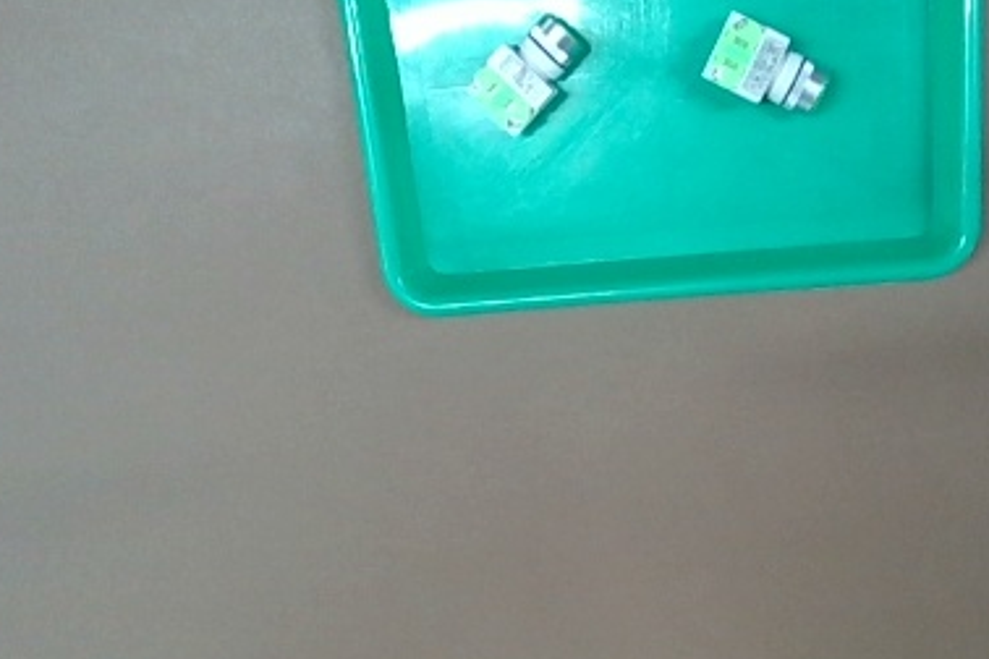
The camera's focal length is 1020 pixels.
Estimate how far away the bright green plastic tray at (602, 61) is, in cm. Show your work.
Physical size ≈ 33.5 cm
Endpoints: (357, 92), (978, 16)
Size in pixels = sqrt((978 - 357)^2 + (92 - 16)^2) = 626 px
Depth = focal length * physical size / size in pixels = 1020 * 33.5 / 626 = 54.6 cm
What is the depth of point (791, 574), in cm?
65.3
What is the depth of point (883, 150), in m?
0.57
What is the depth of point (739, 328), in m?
0.61
